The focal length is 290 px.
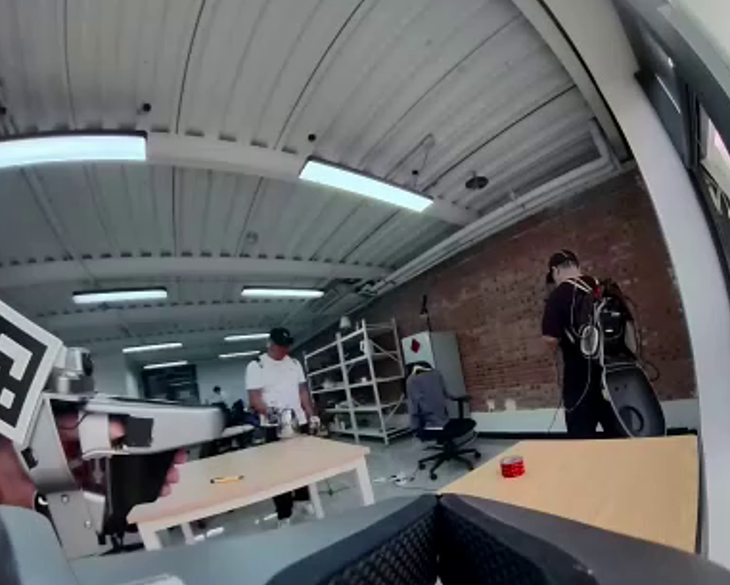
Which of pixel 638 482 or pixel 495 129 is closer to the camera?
pixel 638 482

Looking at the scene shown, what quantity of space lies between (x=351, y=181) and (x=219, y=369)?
557.2 cm

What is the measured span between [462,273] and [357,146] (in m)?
2.195

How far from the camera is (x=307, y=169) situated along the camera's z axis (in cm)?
212.4

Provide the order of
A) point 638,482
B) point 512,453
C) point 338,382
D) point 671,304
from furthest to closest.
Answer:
1. point 338,382
2. point 671,304
3. point 512,453
4. point 638,482

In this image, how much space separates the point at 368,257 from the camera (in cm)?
474.0

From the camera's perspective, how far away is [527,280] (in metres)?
2.983

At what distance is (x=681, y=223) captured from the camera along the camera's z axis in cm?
100.9

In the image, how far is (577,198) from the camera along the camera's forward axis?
2519 millimetres

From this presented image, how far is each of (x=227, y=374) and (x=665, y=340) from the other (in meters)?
7.459

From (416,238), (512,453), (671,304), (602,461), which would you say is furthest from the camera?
(416,238)

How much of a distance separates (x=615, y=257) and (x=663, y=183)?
4.293 ft

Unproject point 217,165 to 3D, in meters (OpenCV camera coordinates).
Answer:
(-1.116, -0.958, 2.150)

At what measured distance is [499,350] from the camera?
326.3 centimetres

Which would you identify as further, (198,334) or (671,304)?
(198,334)

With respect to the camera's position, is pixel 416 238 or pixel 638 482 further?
pixel 416 238

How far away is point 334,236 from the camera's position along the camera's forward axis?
3963 mm

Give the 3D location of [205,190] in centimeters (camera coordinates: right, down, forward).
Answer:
(-150.1, -97.5, 270.8)

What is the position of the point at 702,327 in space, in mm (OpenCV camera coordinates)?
(1708, 76, 866)

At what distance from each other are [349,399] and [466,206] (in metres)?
3.769

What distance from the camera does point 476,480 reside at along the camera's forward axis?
0.661 m

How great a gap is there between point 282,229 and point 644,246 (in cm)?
387.1

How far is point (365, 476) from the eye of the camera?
3.894ft
